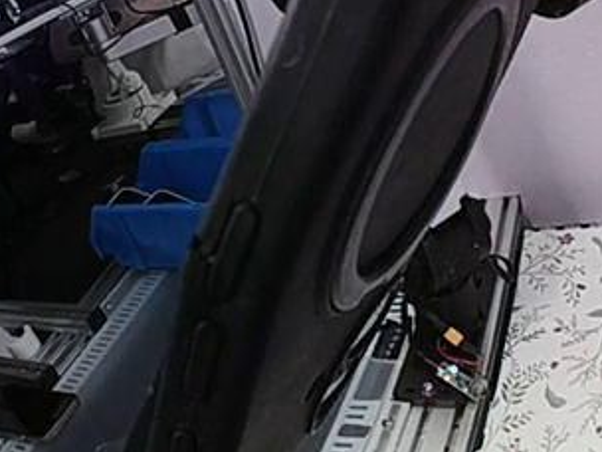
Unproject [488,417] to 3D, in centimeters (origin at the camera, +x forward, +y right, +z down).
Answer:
(55.9, 16.5, 16.4)

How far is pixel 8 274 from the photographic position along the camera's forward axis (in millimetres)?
2944

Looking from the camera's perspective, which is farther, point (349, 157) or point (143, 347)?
point (143, 347)

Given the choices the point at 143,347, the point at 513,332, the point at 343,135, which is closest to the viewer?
the point at 343,135

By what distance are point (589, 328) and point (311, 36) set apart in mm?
601

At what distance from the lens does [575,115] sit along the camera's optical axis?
71.2cm

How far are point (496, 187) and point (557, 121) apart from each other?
4.65 inches

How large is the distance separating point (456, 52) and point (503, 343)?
1.954ft

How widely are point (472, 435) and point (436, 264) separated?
14.9 cm

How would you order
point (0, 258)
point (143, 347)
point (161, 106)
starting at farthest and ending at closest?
point (0, 258) → point (161, 106) → point (143, 347)

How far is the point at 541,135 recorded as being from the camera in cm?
74.2

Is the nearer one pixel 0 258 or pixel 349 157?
pixel 349 157

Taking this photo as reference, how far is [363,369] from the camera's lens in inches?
25.87

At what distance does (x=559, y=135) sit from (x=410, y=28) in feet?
2.364

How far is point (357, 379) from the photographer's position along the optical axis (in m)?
0.648

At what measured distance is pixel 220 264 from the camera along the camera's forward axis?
8.1 cm

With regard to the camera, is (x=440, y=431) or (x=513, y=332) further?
(x=513, y=332)

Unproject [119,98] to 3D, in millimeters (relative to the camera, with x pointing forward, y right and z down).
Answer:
(1427, -395, -281)

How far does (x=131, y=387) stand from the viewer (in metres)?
0.737

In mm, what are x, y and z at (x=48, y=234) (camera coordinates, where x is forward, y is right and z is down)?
(3198, -1251, 52)

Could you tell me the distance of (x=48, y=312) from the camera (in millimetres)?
895

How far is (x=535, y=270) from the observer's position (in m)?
0.689

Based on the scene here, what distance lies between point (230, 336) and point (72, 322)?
2.754 ft
